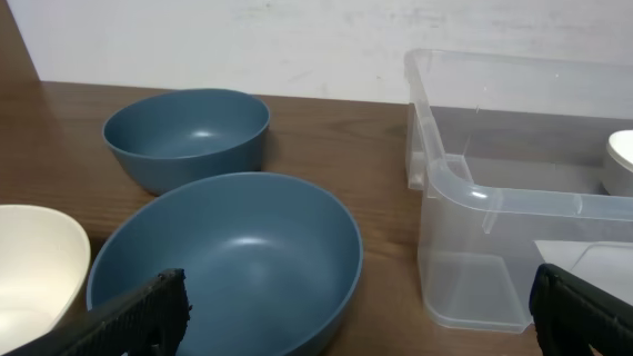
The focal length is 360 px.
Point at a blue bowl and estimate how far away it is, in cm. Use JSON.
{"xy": [186, 136], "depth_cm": 46.2}
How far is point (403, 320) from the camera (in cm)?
27.2
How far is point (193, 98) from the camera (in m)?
0.46
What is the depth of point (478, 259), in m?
0.22
